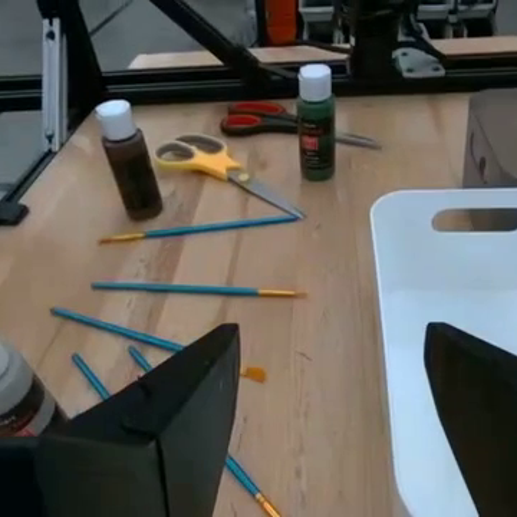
### Between the green bottle located at (316,104) and the brown bottle located at (128,155), what's the distance? Tell me briefly.
16.0 cm or so.

### how far away is the brown bottle located at (128,155) from the camera in this shot
Tell me briefly.
Approximately 37.0 cm.

### how long the green bottle located at (316,104) is? Answer in a sentence.
I'd say 10.0 cm.

